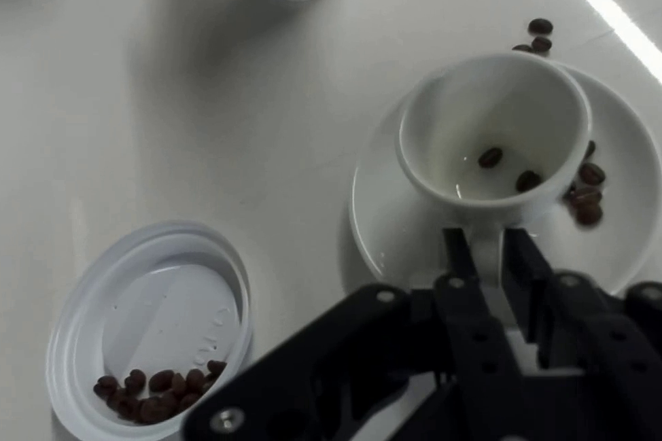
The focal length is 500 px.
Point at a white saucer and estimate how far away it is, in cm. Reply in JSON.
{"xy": [396, 224], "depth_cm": 20.8}
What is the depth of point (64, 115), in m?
0.311
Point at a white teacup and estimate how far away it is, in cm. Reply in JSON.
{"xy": [502, 102], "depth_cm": 18.6}
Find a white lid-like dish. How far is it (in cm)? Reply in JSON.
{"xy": [155, 316], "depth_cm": 22.8}
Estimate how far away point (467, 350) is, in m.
0.094
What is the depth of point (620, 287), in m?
0.172
